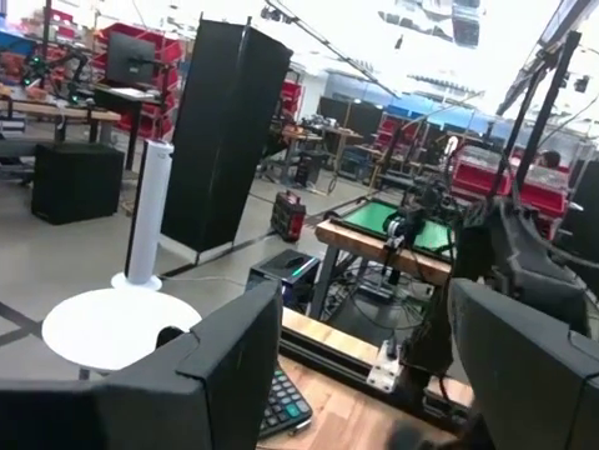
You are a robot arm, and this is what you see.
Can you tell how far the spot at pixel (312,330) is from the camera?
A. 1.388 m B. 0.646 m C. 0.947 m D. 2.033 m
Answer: C
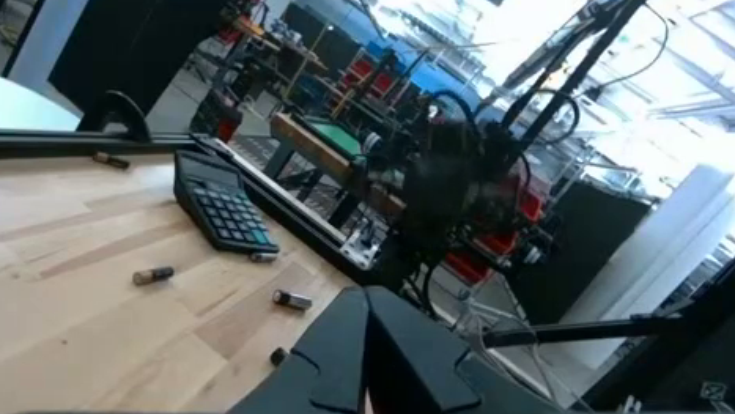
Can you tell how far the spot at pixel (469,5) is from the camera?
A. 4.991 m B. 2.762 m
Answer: A
